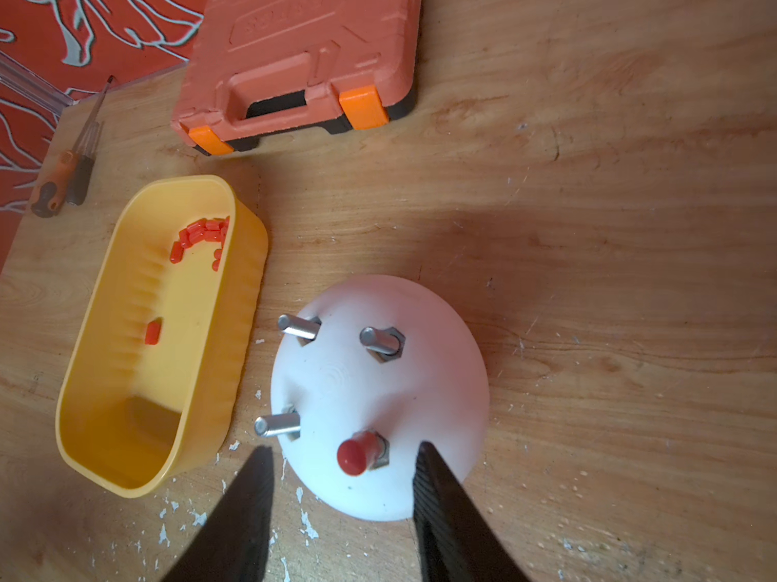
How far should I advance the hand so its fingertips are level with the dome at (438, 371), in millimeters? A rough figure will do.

51 millimetres

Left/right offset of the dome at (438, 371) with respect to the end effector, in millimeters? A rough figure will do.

Right by 39 millimetres

